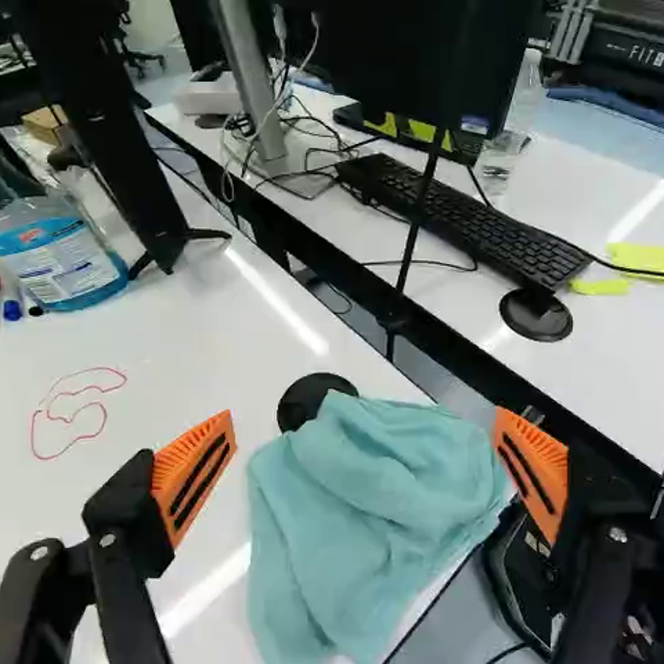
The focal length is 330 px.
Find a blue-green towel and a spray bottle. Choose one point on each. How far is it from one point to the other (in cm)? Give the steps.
Blue-green towel: pixel (368, 498), depth ~ 25.8 cm
Spray bottle: pixel (26, 224), depth ~ 34.5 cm
Gap in the image plane ~ 44.1 cm
Depth gap = 34.5 - 25.8 = 8.7 cm
Distance = sqrt(gap in the image plane**2 + depth gap**2) = sqrt(44.1**2 + 8.7**2) = 44.9 cm
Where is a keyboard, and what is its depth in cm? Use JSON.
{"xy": [531, 256], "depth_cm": 45.0}
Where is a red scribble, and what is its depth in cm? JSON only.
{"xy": [51, 397], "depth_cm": 35.8}
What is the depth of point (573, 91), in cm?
314.8
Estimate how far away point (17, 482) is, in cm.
30.4
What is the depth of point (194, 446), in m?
0.144
